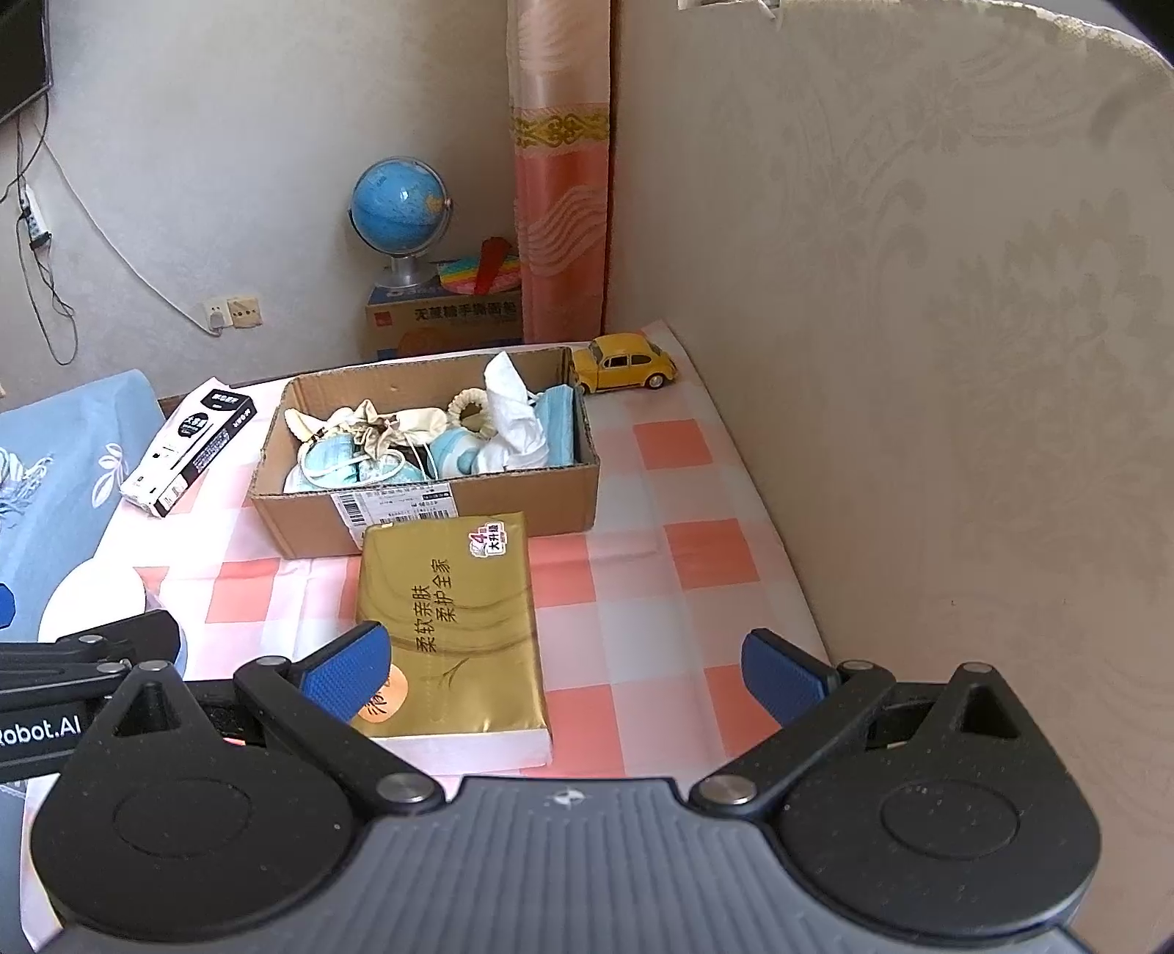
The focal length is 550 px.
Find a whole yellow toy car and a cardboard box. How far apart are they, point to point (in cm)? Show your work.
Whole yellow toy car: at (625, 359), depth ≈ 47.5 cm
Cardboard box: at (556, 498), depth ≈ 34.3 cm
Gap in the image plane ≈ 13.8 cm
Depth gap = 47.5 - 34.3 = 13.2 cm
Distance = √(gap in the image plane² + depth gap²) = √(13.8² + 13.2²) = 19.1 cm
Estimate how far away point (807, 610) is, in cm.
33.3
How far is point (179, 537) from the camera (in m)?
0.373
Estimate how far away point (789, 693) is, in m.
0.105
